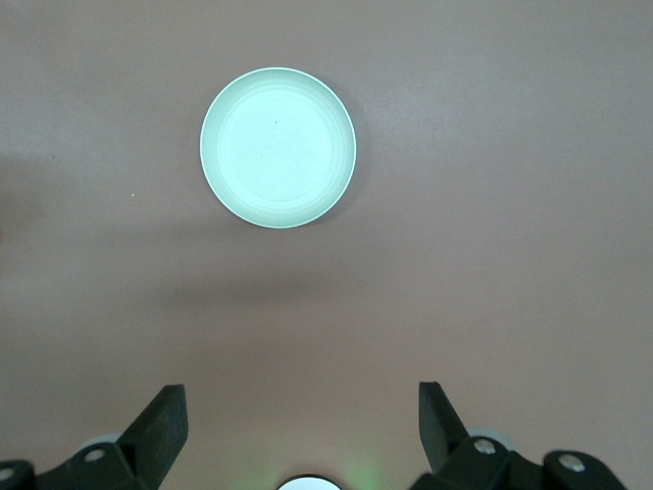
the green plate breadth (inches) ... 8.9
